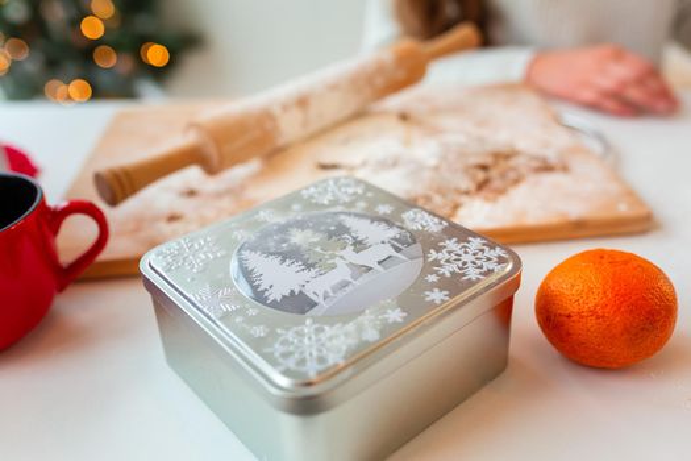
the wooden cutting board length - 371 millimetres
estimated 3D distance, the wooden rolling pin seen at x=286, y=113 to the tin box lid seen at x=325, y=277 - 260 millimetres
